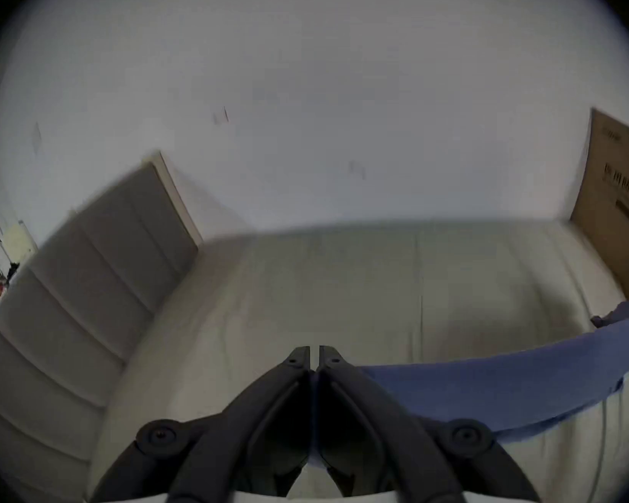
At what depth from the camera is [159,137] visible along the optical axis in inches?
20.29

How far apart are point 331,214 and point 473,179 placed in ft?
1.452

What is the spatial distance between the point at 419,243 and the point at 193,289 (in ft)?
1.917

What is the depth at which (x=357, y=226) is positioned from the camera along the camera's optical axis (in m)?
0.585

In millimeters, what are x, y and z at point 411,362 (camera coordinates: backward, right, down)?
(-281, 148, 168)

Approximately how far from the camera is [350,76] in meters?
0.391

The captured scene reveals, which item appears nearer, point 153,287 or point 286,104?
point 286,104

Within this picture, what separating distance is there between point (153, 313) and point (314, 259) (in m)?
0.462

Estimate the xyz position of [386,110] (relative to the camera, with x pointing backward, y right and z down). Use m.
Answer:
(-0.431, 0.170, -0.338)

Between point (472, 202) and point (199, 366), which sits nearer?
point (199, 366)

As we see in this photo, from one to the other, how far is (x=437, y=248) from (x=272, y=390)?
1.636 feet

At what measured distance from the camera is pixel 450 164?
0.485 meters

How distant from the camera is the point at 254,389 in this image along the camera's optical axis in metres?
0.069

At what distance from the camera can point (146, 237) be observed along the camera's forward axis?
1.640 feet

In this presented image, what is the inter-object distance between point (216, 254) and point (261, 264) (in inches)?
7.13

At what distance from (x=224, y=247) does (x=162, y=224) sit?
218 millimetres

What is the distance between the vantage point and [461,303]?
0.337 m

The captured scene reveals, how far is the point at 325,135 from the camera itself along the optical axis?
0.498 metres

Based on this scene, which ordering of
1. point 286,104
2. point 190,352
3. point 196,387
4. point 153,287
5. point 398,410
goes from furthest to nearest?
point 153,287
point 286,104
point 190,352
point 196,387
point 398,410

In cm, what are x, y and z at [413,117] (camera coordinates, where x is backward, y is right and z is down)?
(-43.0, 23.8, -32.7)

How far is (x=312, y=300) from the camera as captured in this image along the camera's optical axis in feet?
1.370

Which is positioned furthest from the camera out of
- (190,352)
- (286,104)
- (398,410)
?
(286,104)
